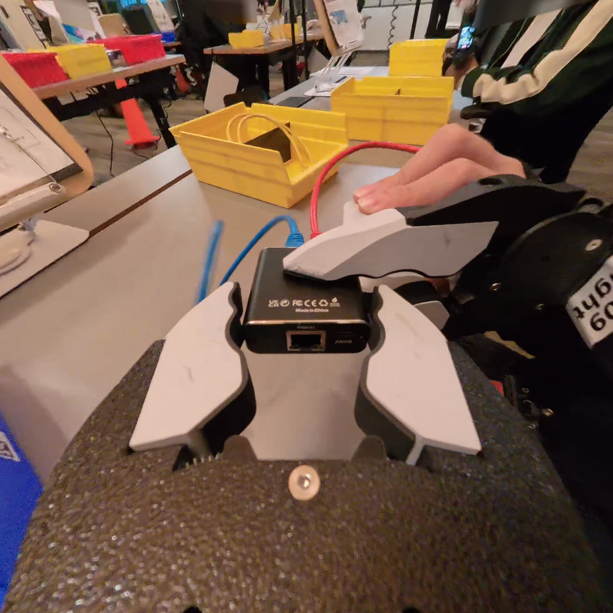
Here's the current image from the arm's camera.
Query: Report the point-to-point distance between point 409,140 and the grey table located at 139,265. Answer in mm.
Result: 683 millimeters
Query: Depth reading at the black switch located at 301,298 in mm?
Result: 113 millimeters
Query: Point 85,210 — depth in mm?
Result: 525 millimeters
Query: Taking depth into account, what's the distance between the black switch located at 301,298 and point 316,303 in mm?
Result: 7 millimeters
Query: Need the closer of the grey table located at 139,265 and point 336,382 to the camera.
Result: point 336,382
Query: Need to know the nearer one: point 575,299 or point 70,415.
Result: point 575,299
